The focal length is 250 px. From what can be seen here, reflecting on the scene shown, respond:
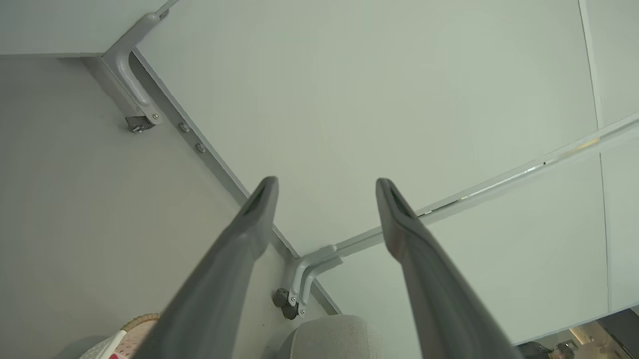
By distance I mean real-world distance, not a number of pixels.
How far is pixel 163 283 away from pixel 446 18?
974mm

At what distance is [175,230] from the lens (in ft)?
2.12

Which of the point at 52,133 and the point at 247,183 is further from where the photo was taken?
the point at 247,183

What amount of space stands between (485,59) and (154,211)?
0.99m

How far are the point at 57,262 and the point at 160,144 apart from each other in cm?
41.1

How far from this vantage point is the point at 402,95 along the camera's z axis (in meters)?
0.73

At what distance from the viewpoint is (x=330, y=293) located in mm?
1101

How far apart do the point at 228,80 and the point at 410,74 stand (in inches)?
21.05

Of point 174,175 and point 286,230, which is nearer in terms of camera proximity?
point 174,175

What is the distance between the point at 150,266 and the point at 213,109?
0.47 metres

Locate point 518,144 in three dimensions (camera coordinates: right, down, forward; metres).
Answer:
(0.648, -0.088, 0.777)

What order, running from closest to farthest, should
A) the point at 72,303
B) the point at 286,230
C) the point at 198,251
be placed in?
the point at 72,303
the point at 198,251
the point at 286,230

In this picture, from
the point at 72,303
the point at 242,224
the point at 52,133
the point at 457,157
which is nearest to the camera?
the point at 242,224

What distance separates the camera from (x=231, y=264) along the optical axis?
7.2 cm

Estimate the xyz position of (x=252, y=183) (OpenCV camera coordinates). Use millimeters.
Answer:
(-241, 44, 873)

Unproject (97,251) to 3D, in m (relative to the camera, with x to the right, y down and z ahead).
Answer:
(-0.448, 0.161, 0.467)

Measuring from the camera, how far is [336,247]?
3.224 ft

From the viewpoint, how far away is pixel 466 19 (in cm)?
63.4

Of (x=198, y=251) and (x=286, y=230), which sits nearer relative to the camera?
(x=198, y=251)

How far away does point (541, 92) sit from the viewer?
706 millimetres

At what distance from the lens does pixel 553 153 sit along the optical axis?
784 millimetres

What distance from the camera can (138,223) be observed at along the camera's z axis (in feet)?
1.85

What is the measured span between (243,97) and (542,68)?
0.89 metres
